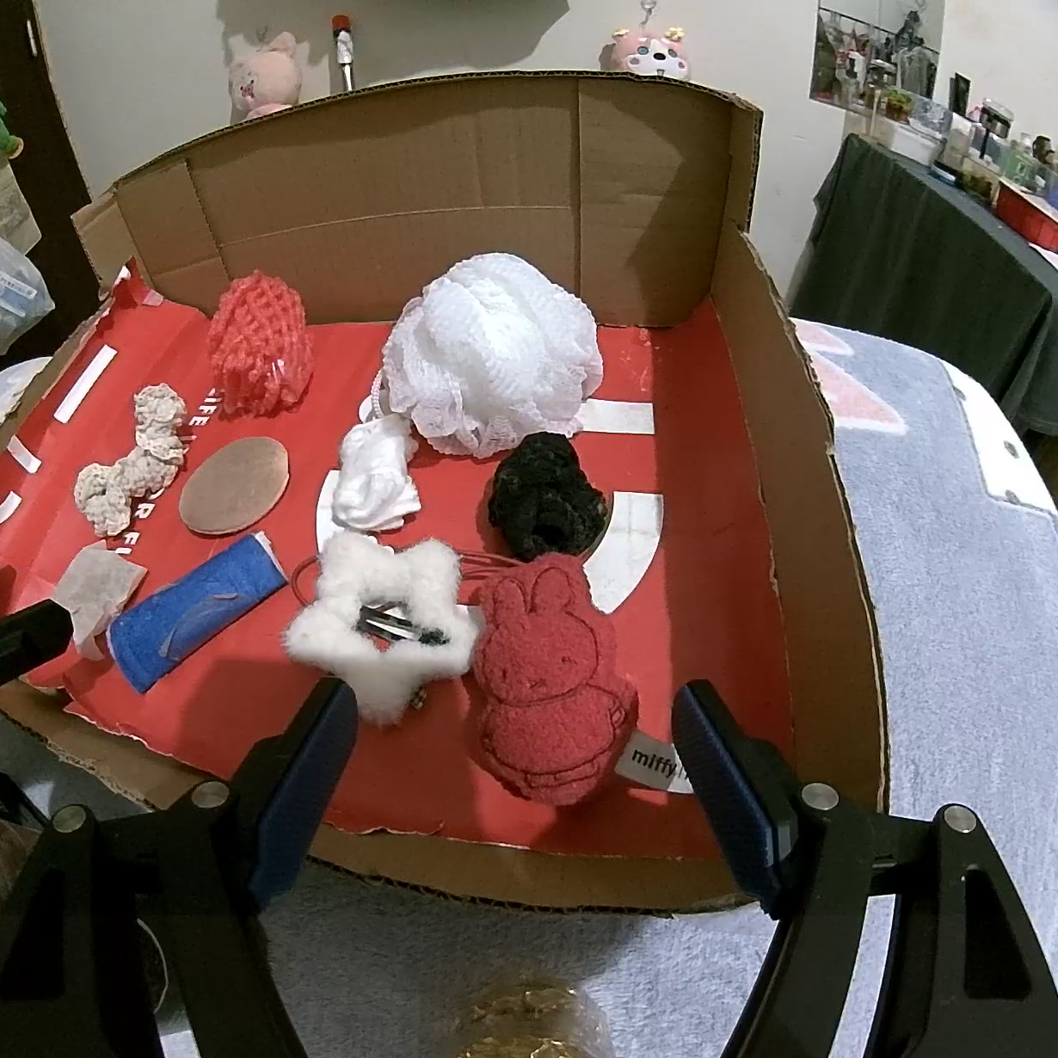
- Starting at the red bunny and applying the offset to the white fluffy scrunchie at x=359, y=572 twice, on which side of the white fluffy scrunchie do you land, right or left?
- Left.
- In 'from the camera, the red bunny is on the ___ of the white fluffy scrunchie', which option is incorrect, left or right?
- Left.
